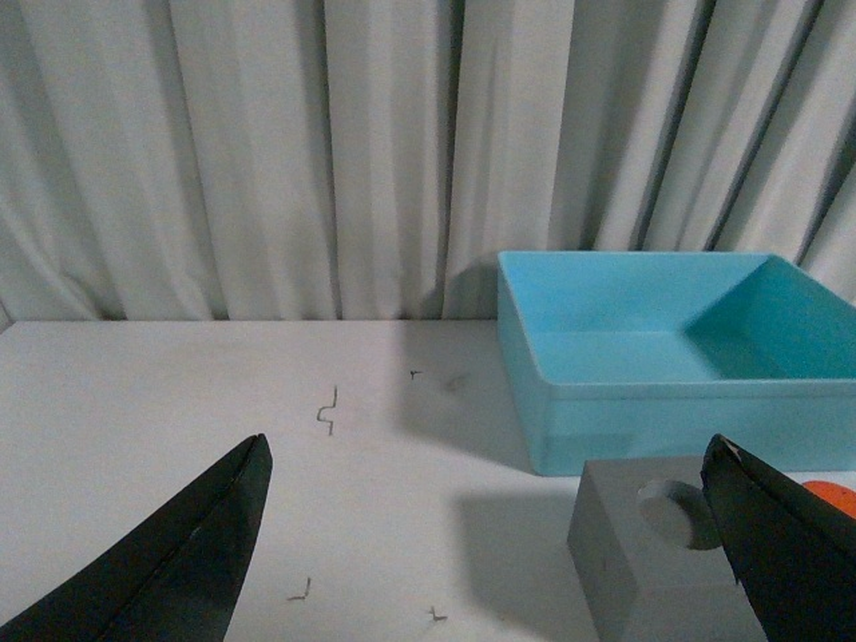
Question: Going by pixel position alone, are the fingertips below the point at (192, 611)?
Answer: no

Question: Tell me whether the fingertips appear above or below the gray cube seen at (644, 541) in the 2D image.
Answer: above

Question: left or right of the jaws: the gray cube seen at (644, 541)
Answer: right

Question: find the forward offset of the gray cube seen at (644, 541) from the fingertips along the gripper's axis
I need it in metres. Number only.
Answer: 0.114

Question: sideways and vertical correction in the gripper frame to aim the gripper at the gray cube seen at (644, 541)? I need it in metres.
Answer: 0.108 to the right; 0.174 down

